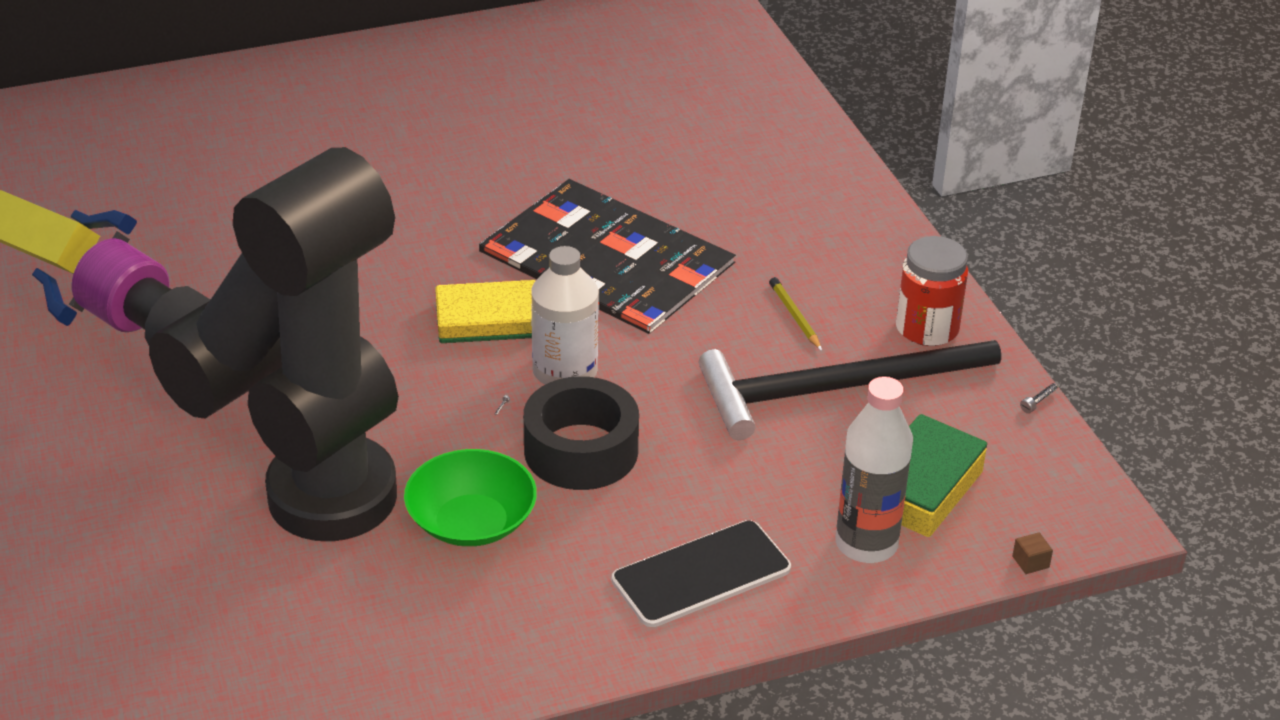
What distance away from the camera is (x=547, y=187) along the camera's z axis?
2.413 meters

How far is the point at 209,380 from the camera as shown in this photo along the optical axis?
77.11 inches

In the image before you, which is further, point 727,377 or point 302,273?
point 727,377

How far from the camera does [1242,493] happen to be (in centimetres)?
323.1

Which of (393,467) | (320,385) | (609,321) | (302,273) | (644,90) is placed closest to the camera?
(302,273)

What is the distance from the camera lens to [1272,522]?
3.184m

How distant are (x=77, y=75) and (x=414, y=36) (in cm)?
41.0

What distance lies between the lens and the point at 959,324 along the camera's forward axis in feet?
7.244

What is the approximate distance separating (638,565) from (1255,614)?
55.57 inches

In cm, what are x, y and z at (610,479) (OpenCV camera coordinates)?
(-2.8, 11.4, 203.4)

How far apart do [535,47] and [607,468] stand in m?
0.796

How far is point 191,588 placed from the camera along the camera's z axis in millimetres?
1923

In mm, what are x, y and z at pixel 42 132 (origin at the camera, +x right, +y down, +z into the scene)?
(-693, -264, 2477)

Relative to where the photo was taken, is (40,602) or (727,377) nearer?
(40,602)

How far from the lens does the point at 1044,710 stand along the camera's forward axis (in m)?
2.892

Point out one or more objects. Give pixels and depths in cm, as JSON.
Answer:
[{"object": "bolt", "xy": [1031, 402], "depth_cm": 212.3}, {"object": "book", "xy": [613, 252], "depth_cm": 230.5}]

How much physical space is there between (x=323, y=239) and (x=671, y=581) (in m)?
0.452

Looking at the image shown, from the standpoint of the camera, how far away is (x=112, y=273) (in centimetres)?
205.2
